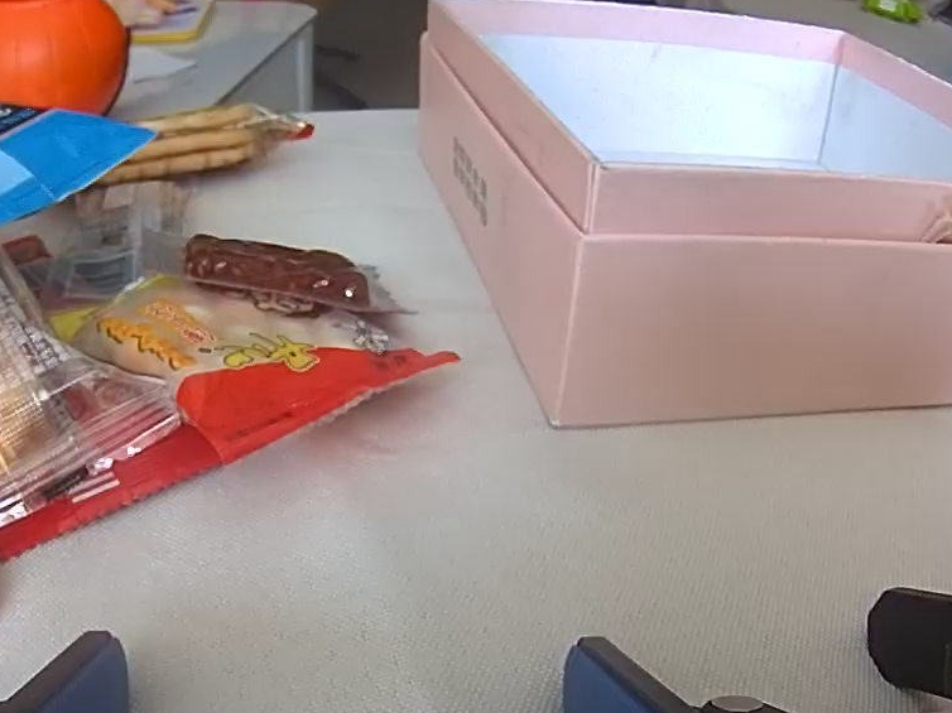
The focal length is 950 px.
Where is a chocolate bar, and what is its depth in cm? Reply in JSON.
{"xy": [275, 268], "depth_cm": 25.2}
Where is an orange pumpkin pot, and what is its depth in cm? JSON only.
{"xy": [39, 42], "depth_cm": 68.4}
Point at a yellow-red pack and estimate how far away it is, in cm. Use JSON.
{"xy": [238, 356], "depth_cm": 20.8}
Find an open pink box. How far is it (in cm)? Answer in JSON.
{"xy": [818, 306], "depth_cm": 21.2}
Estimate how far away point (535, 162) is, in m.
0.229
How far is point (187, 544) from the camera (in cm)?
19.3
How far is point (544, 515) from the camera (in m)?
0.201
